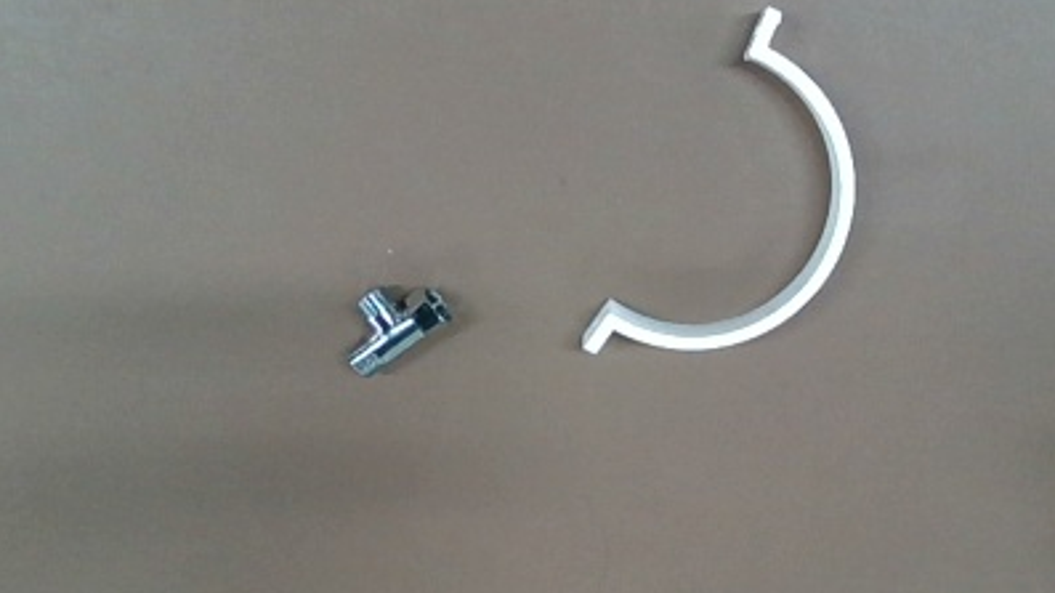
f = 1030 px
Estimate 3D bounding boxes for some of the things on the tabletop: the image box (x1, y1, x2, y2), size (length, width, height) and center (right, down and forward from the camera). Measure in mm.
1. silver metal tee fitting: [348, 287, 454, 378]; [59, 36, 16]; [-73, 13, 555] mm

